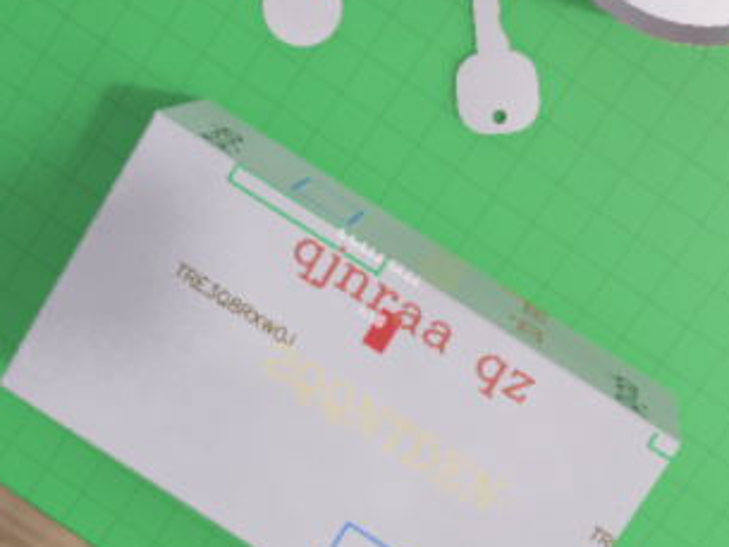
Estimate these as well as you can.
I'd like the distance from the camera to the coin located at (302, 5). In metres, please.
Approximately 0.427 m.
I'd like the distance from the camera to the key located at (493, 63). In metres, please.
Approximately 0.420 m.
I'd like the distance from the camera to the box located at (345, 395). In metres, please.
Approximately 0.395 m.
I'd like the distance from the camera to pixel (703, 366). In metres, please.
Approximately 0.429 m.
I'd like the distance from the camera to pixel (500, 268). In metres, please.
Approximately 0.433 m.
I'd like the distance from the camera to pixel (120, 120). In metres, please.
Approximately 0.444 m.
